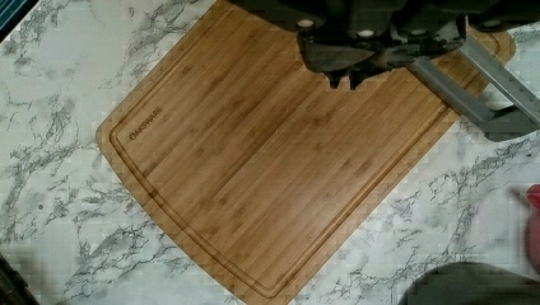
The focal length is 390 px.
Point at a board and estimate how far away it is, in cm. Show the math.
Location: (255, 165)
Edge pixels: (173, 49), (361, 220)
Apparent size = sqrt((361 - 173)^2 + (220 - 49)^2) = 254 px
Physical size ≈ 29.7 cm
Depth = focal length * physical size / apparent size = 390 * 29.7 / 254 = 45.6 cm
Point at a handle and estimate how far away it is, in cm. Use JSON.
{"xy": [475, 81], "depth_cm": 41.8}
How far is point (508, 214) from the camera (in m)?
0.416
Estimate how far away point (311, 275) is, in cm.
41.8
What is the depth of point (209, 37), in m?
0.468
